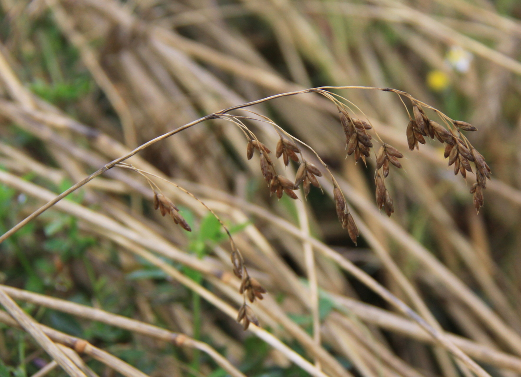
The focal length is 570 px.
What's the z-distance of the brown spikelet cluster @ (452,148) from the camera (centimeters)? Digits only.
15.1
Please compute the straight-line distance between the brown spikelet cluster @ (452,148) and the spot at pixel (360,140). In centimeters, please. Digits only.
2.6
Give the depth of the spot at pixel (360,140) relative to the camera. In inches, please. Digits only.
5.8
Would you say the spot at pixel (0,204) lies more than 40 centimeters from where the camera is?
No.
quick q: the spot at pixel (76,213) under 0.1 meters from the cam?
No.
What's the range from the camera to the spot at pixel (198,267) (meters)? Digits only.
0.211
